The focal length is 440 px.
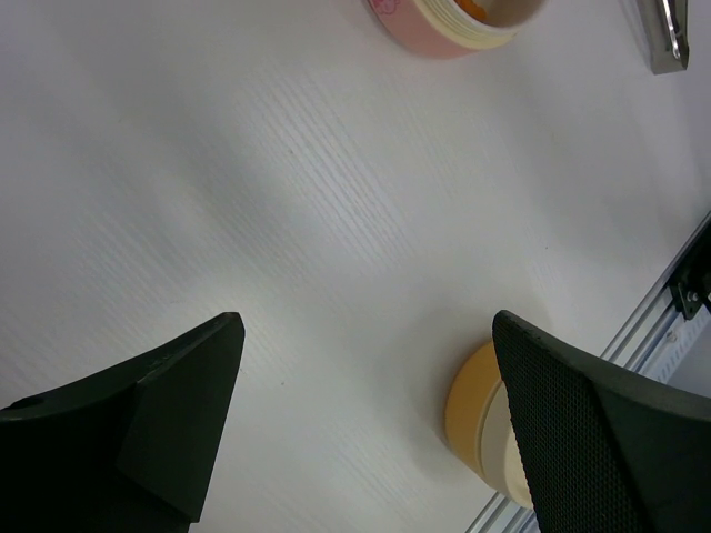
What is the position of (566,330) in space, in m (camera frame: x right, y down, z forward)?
(0.194, 0.060, 0.408)

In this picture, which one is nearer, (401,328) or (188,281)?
(188,281)

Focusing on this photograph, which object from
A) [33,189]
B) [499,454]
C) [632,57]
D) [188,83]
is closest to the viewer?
[33,189]

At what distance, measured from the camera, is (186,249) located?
0.746 ft

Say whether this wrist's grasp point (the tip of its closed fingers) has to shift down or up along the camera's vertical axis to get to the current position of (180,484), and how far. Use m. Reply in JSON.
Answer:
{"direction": "down", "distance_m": 0.033}

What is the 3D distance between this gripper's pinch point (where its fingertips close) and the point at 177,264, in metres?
0.126

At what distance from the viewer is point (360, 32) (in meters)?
0.255

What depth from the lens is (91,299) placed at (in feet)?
0.687

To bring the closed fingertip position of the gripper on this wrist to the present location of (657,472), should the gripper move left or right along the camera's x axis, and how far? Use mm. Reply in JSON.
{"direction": "right", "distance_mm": 43}

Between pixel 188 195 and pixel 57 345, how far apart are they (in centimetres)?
9.5

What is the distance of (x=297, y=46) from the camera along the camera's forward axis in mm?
238

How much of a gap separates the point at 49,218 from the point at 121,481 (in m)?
0.164

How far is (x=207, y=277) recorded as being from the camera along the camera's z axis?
0.771ft

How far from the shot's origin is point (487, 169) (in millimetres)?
323

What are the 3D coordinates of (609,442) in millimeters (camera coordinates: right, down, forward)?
(45, 31, 77)

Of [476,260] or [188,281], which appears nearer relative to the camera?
[188,281]

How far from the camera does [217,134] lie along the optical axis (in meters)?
0.225

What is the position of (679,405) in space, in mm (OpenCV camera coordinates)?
(52, 23, 71)

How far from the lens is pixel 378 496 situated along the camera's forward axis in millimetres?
325

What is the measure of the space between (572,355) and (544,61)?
0.310 m

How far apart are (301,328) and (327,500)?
130mm

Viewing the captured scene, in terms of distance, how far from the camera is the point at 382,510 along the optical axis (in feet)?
1.079

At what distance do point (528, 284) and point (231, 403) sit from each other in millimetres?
255

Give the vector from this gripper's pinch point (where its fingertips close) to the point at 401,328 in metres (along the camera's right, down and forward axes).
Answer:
(0.028, 0.024, 0.159)

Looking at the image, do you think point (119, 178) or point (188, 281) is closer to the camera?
point (119, 178)

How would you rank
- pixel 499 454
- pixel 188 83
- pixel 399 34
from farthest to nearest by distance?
pixel 499 454 > pixel 399 34 > pixel 188 83

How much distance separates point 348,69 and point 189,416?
0.217 metres
